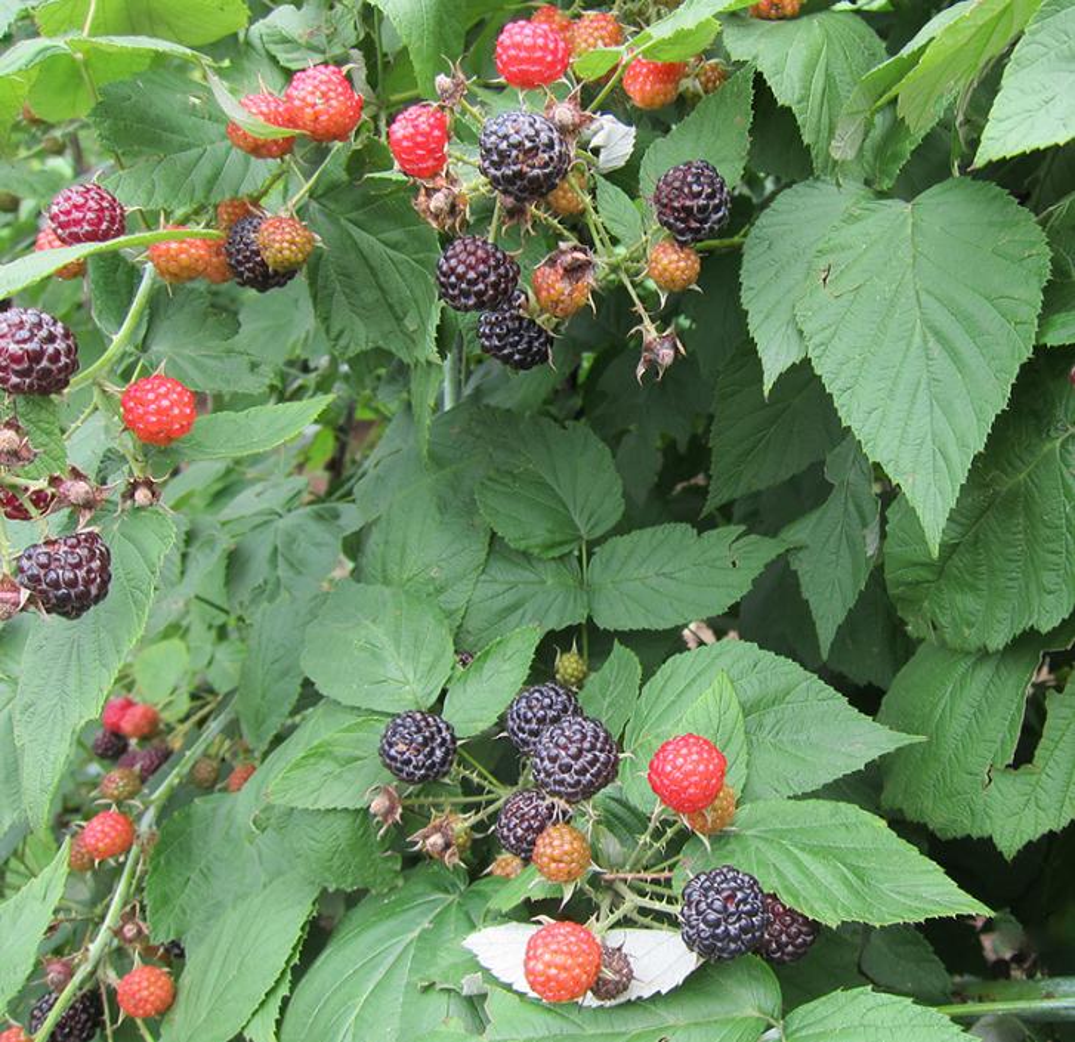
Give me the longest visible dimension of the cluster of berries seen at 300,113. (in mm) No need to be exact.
The maximum extent of the cluster of berries seen at 300,113 is roughly 24 mm.
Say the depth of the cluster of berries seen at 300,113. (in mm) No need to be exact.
The distance between the lens and the cluster of berries seen at 300,113 is 313 mm.
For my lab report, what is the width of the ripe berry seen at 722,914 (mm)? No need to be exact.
The ripe berry seen at 722,914 is approximately 13 mm in width.
